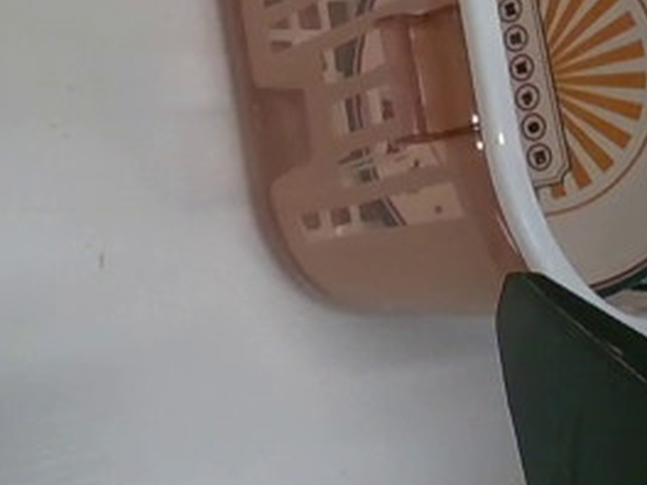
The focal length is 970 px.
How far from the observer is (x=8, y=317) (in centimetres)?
36.8

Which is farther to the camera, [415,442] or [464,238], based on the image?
[415,442]

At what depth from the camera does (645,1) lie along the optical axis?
15.66 inches

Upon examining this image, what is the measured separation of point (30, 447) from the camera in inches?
14.57

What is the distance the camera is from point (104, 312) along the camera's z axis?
0.398m

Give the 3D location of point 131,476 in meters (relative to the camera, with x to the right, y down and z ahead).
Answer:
(-0.080, 0.096, 0.400)

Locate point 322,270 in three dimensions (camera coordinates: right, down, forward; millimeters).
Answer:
(-1, 12, 444)

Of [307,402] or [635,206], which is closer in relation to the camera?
[635,206]

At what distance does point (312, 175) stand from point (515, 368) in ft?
0.930

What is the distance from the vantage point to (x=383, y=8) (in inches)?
13.99

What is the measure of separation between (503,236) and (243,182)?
0.161 meters

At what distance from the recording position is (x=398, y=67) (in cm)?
33.5

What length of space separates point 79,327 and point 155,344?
37 mm

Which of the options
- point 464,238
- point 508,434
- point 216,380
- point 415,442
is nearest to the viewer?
point 464,238

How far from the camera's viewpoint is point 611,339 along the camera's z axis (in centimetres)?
11.3

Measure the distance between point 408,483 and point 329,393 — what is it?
0.242 ft

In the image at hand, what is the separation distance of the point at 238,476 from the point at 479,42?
226mm

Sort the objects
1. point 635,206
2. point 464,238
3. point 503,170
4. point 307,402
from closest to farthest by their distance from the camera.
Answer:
point 503,170
point 464,238
point 635,206
point 307,402

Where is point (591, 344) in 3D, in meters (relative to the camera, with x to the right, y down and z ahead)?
(0.030, 0.011, 0.111)

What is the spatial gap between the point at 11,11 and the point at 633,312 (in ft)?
0.928

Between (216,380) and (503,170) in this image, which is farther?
(216,380)

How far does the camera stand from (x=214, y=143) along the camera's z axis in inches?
17.65

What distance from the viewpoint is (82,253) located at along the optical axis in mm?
393
